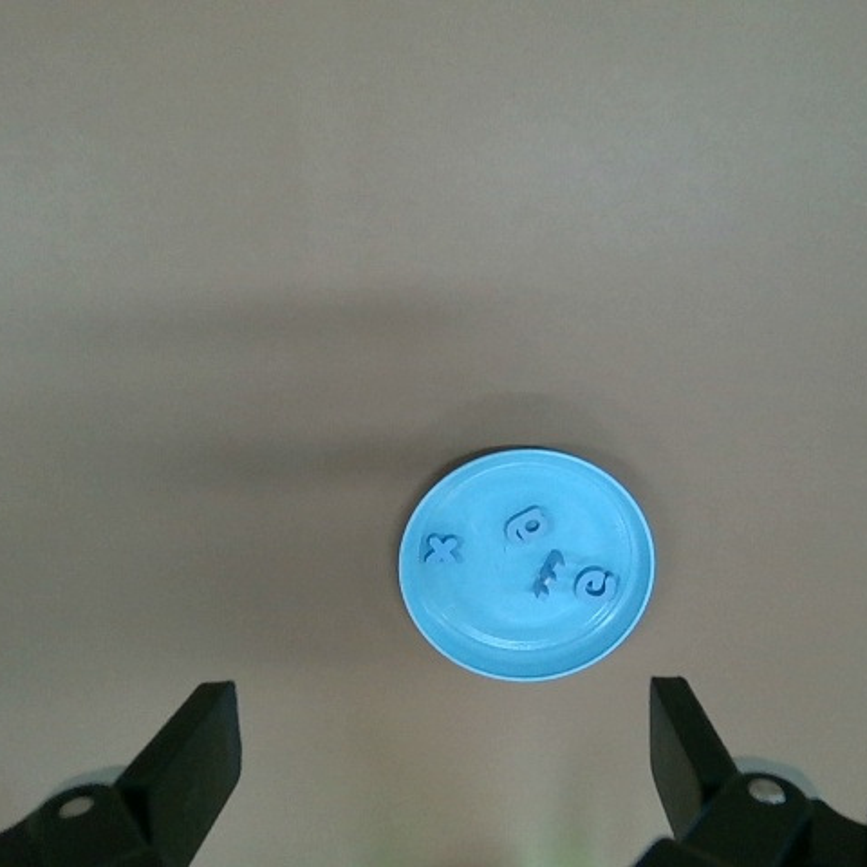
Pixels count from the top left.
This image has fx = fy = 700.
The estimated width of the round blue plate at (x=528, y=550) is 7.7 inches.
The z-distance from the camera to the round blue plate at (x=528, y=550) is 22.0 inches.
